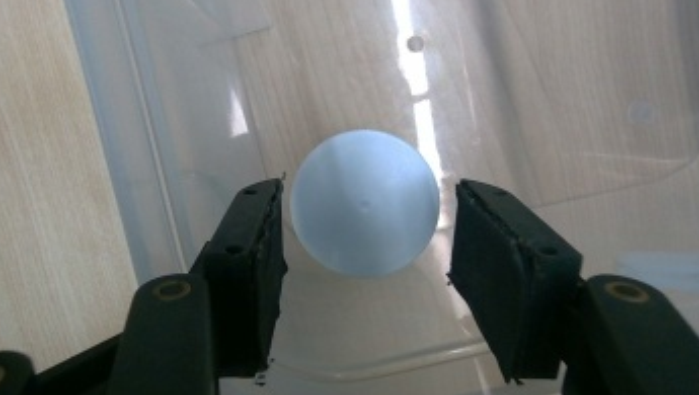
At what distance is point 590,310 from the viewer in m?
0.067

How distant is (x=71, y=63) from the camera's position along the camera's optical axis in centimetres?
16.6

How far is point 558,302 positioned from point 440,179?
0.105 metres

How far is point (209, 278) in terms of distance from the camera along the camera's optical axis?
7.3 cm

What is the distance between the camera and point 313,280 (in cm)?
18.0

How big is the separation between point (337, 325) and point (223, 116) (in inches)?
3.77

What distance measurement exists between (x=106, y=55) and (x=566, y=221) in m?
0.193

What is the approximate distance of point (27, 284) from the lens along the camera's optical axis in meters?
0.177

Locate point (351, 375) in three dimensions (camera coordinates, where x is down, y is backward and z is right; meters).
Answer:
(0.074, -0.185, 0.001)

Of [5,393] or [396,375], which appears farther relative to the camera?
[396,375]

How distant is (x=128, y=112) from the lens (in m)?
0.169

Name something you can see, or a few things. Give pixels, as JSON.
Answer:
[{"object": "pale white plastic cup", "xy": [365, 203]}]

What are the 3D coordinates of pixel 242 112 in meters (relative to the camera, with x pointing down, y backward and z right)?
(-0.033, -0.170, -0.042)

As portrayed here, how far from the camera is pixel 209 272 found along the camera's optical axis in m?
0.073

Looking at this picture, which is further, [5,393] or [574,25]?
[574,25]

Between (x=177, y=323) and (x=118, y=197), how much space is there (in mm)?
132

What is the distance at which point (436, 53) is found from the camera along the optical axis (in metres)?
0.170
